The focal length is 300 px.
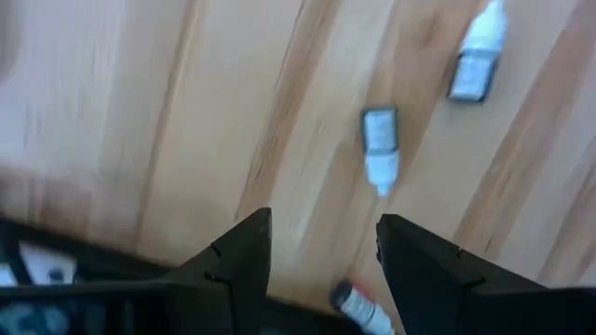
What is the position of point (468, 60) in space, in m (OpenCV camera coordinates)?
(0.083, -0.054, 0.148)

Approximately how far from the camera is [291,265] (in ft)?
0.659

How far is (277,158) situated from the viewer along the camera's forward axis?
0.591 ft

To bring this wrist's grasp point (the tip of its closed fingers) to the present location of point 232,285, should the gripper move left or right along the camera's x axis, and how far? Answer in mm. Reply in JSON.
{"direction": "left", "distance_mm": 24}

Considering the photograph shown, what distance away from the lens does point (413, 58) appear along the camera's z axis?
162 millimetres

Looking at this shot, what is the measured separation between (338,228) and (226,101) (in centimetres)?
10.3

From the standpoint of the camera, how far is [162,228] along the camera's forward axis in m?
0.195

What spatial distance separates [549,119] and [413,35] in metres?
0.093

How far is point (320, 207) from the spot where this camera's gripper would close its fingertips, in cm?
7.9

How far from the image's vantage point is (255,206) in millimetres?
189

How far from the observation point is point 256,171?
18.3 centimetres

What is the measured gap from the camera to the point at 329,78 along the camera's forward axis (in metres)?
0.166

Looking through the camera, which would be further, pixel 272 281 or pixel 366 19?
pixel 272 281

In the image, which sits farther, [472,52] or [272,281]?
[272,281]

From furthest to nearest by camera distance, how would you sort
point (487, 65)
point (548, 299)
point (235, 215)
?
point (235, 215) → point (487, 65) → point (548, 299)

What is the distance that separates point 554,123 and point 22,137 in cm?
31.2

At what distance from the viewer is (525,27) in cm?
15.7

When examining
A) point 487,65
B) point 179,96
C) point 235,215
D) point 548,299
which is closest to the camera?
point 548,299

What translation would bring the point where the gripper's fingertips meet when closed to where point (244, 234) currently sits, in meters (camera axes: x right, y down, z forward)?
(-0.025, -0.002, -0.027)

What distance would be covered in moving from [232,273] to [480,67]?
0.151m

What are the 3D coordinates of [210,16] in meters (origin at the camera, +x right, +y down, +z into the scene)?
(-0.048, -0.082, 0.159)

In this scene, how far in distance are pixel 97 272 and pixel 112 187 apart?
51 millimetres

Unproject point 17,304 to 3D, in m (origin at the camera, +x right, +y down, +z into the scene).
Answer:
(-0.033, 0.016, 0.035)

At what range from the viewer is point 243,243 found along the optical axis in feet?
0.248

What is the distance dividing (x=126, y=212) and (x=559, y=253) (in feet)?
0.923

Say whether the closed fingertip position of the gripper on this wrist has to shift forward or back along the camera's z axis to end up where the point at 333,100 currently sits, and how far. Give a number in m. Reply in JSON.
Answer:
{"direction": "forward", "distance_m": 0.060}

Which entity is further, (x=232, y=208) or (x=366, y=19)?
(x=232, y=208)
